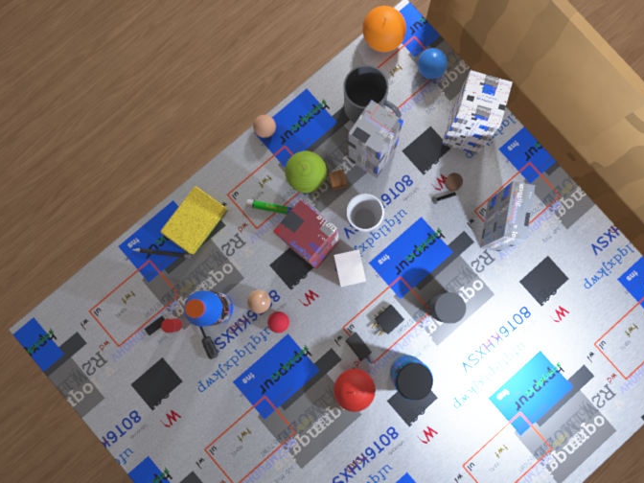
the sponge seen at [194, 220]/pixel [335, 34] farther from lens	pixel [335, 34]
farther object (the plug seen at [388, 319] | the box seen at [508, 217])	the plug
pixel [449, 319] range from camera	110.0 cm
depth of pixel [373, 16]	118.0 cm
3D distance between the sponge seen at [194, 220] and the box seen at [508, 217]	56.5 cm
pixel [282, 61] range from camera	195.6 cm
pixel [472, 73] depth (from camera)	103.0 cm
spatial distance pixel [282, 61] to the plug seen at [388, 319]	107.4 cm
